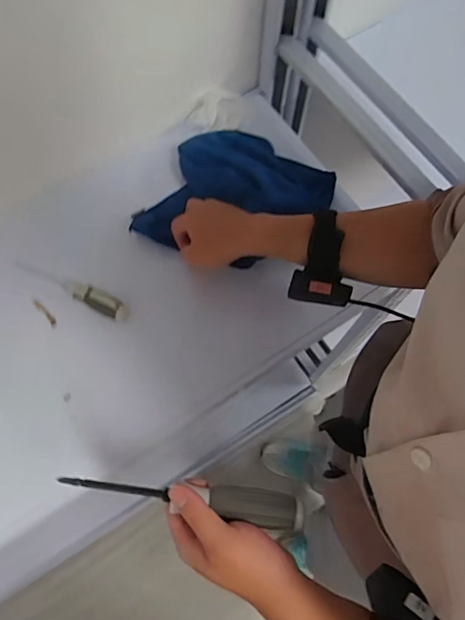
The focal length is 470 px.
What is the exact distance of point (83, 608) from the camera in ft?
4.528

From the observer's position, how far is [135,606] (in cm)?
139.6

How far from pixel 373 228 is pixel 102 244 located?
0.455 metres

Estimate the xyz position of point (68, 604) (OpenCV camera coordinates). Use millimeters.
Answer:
(-478, 860, 1375)

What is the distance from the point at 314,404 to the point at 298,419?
0.069m

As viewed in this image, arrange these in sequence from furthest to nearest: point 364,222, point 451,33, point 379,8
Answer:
point 451,33, point 379,8, point 364,222

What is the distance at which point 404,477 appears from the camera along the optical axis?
1.139 feet

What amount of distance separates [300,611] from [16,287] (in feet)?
1.750

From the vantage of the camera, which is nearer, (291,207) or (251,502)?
(251,502)

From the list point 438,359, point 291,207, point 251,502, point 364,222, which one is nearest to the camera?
point 438,359

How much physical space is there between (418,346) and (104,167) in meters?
0.574

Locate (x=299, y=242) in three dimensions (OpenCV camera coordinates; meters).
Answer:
(0.078, -0.079, 0.552)

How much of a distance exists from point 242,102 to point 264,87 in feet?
0.137

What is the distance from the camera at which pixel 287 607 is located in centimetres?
35.4

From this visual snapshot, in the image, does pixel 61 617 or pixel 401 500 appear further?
pixel 61 617

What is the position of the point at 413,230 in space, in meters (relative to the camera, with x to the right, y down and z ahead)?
(0.192, -0.084, 0.500)

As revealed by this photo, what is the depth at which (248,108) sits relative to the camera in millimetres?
765

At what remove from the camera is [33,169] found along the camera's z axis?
0.700 meters

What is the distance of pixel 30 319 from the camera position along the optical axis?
64.4 cm

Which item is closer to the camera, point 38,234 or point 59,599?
point 38,234

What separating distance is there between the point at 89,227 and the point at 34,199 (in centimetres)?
9.0

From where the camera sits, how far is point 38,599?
1353 millimetres

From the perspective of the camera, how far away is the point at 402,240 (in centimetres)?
50.7
